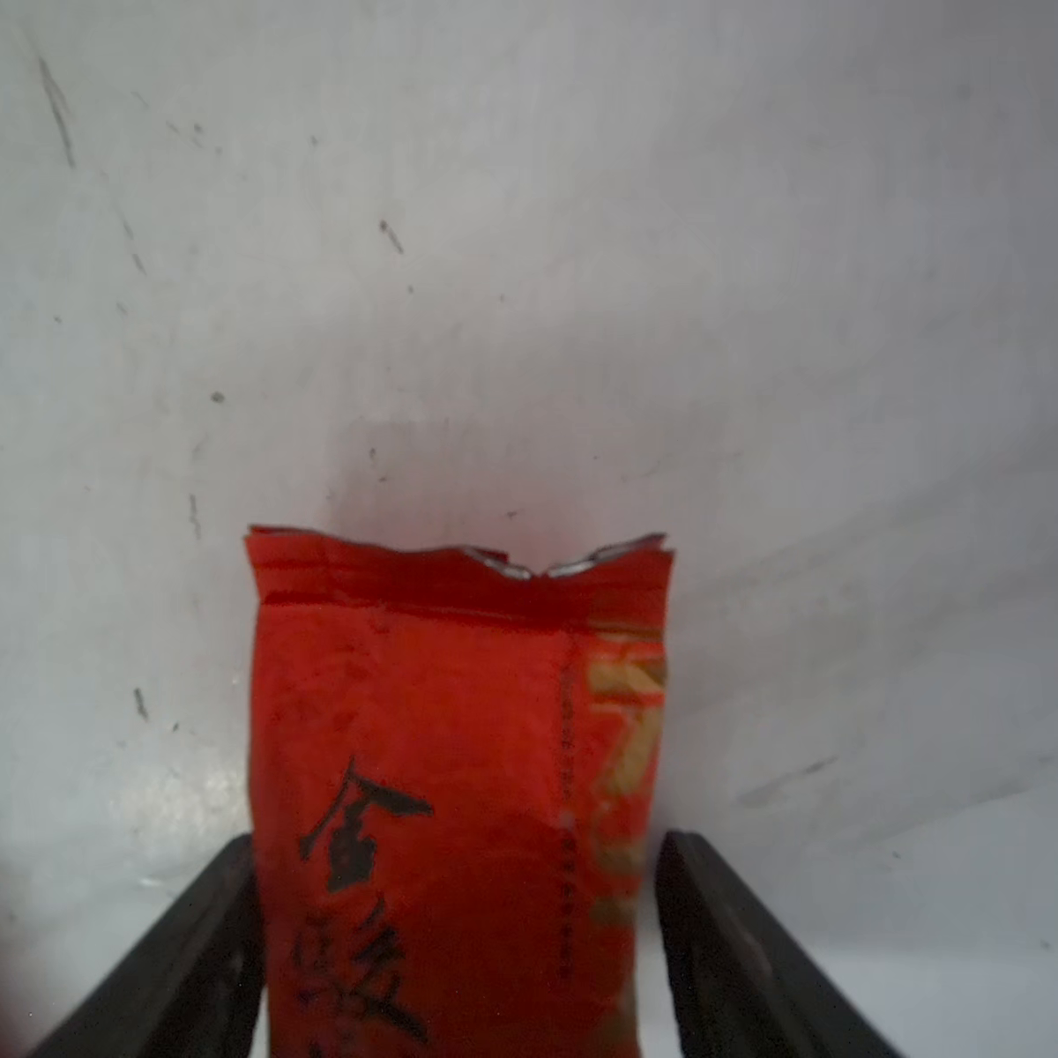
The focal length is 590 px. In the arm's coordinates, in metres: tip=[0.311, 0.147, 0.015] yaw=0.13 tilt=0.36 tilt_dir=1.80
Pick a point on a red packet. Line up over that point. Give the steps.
Red packet: pixel (487, 791)
Where the gripper would land: (473, 867)
Gap right in the picture ≈ 0.002 m
Gap up in the picture ≈ 0.022 m
Picture right, in the arm's axes = (cos(yaw), sin(yaw)) = (cos(0.13), sin(0.13)) = (0.992, 0.130)
Picture up, in the arm's axes = (-sin(yaw), cos(yaw)) = (-0.130, 0.992)
Move = gap right × picture right + gap up × picture up = 0.002 × (0.992, 0.130) + 0.022 × (-0.130, 0.992) = (-0.001, 0.022) m
Target = tip + move = (0.311, 0.147) + (-0.001, 0.022) = (0.310, 0.169) m
Length of the move = √((-0.001)² + 0.022²) = 0.022 m
Lined up before the move (within 0.02 m)? 0.022 ≥ 0.02, so no
